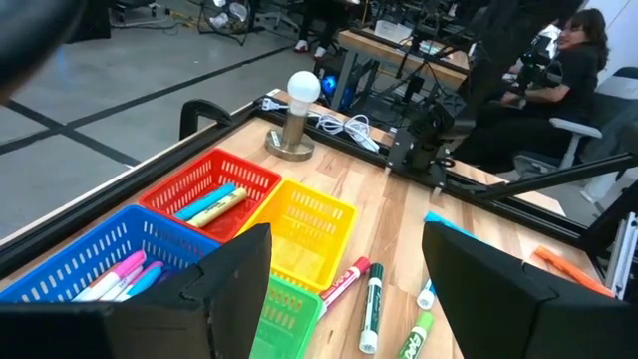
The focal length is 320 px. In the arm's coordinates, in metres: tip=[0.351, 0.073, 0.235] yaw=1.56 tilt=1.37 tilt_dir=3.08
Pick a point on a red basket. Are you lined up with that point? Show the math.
Red basket: at (217, 169)
Going straight down, the gripper lands: below the picture
Offset right in the picture ~ -0.125 m
Offset up in the picture ~ 0.332 m
Picture right, in the arm's axes = (cos(yaw), sin(yaw)) = (cos(1.56), sin(1.56)) = (0.011, 1.000)
Picture up, in the arm's axes = (-sin(yaw), cos(yaw)) = (-1.000, 0.011)
Move = offset right * picture right + offset up * picture up = -0.125 * (0.011, 1.000) + 0.332 * (-1.000, 0.011) = (-0.333, -0.121) m
New position = tip + move = (0.351, 0.073) + (-0.333, -0.121) = (0.018, -0.048) m
Distance to move = sqrt((-0.333)**2 + (-0.121)**2) = 0.354 m
Lined up (within 0.02 m)? 0.354 >= 0.02, so no
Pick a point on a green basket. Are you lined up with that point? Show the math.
Green basket: at (291, 309)
Going straight down, the gripper lands: below the picture
Offset right in the picture ~ 0.005 m
Offset up in the picture ~ 0.123 m
Picture right, in the arm's axes = (cos(yaw), sin(yaw)) = (cos(1.56), sin(1.56)) = (0.011, 1.000)
Picture up, in the arm's axes = (-sin(yaw), cos(yaw)) = (-1.000, 0.011)
Move = offset right * picture right + offset up * picture up = 0.005 * (0.011, 1.000) + 0.123 * (-1.000, 0.011) = (-0.123, 0.006) m
New position = tip + move = (0.351, 0.073) + (-0.123, 0.006) = (0.228, 0.079) m
Distance to move = sqrt((-0.123)**2 + 0.006**2) = 0.123 m
Lined up (within 0.02 m)? 0.123 >= 0.02, so no
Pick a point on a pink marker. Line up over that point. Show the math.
Pink marker: at (360, 267)
Going straight down, the gripper lands: below the picture
Offset right in the picture ~ 0.091 m
Offset up in the picture ~ 0.212 m
Picture right, in the arm's axes = (cos(yaw), sin(yaw)) = (cos(1.56), sin(1.56)) = (0.011, 1.000)
Picture up, in the arm's axes = (-sin(yaw), cos(yaw)) = (-1.000, 0.011)
Move = offset right * picture right + offset up * picture up = 0.091 * (0.011, 1.000) + 0.212 * (-1.000, 0.011) = (-0.211, 0.093) m
New position = tip + move = (0.351, 0.073) + (-0.211, 0.093) = (0.140, 0.166) m
Distance to move = sqrt((-0.211)**2 + 0.093**2) = 0.231 m
Lined up already (within 0.02 m)? 0.231 >= 0.02, so no
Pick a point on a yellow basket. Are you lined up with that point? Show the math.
Yellow basket: at (311, 218)
Going straight down, the gripper lands: below the picture
Offset right in the picture ~ 0.023 m
Offset up in the picture ~ 0.284 m
Picture right, in the arm's axes = (cos(yaw), sin(yaw)) = (cos(1.56), sin(1.56)) = (0.011, 1.000)
Picture up, in the arm's axes = (-sin(yaw), cos(yaw)) = (-1.000, 0.011)
Move = offset right * picture right + offset up * picture up = 0.023 * (0.011, 1.000) + 0.284 * (-1.000, 0.011) = (-0.284, 0.026) m
New position = tip + move = (0.351, 0.073) + (-0.284, 0.026) = (0.067, 0.099) m
Distance to move = sqrt((-0.284)**2 + 0.026**2) = 0.285 m
Lined up (within 0.02 m)? 0.285 >= 0.02, so no
